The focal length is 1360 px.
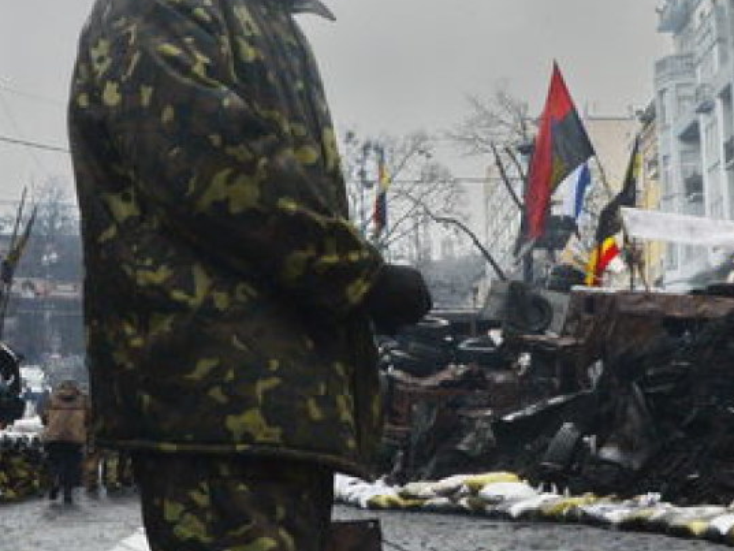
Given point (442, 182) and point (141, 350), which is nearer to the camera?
point (141, 350)

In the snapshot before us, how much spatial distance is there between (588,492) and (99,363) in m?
12.7

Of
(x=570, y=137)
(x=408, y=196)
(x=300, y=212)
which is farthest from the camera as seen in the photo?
(x=408, y=196)

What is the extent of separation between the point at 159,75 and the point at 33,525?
1328cm

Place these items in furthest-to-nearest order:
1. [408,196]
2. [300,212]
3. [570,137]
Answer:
1. [408,196]
2. [570,137]
3. [300,212]

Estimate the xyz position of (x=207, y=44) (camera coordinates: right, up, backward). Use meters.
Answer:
(-0.28, 0.41, -2.40)

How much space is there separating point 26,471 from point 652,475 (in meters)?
12.0

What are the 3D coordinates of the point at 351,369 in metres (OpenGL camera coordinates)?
(-0.03, -0.17, -2.50)

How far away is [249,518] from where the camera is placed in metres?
2.28

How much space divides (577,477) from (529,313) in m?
7.50

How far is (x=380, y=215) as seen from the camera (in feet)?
116

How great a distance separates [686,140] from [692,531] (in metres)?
63.1

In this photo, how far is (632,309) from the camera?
17.8m

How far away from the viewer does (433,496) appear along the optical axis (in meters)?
15.9

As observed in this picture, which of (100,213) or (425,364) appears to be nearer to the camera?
(100,213)

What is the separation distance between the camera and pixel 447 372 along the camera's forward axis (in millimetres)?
21234

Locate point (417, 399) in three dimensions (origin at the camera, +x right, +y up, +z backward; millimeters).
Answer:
(767, -1851, -20735)

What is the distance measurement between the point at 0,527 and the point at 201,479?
13022 mm

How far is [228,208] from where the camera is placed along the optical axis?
2.27m

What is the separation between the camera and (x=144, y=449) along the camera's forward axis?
7.65 feet

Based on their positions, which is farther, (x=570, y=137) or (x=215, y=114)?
(x=570, y=137)

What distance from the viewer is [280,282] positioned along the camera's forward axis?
2314 millimetres

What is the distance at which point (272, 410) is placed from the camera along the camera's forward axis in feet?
7.57
